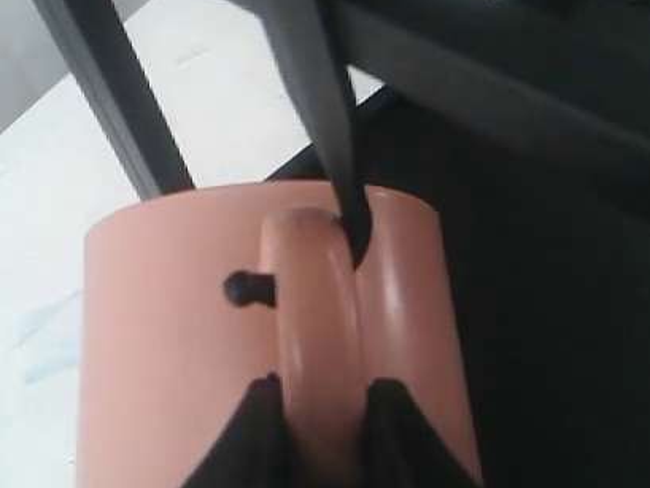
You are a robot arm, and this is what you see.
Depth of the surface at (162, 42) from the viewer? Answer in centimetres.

68.3 centimeters

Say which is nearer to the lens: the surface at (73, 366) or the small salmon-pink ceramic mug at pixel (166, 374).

the small salmon-pink ceramic mug at pixel (166, 374)

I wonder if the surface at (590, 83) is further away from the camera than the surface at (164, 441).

no

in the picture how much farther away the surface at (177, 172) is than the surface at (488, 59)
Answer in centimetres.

10.6 centimeters

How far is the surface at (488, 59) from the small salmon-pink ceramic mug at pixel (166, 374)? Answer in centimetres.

7.4 centimeters

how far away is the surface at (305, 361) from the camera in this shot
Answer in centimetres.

10.5 centimeters

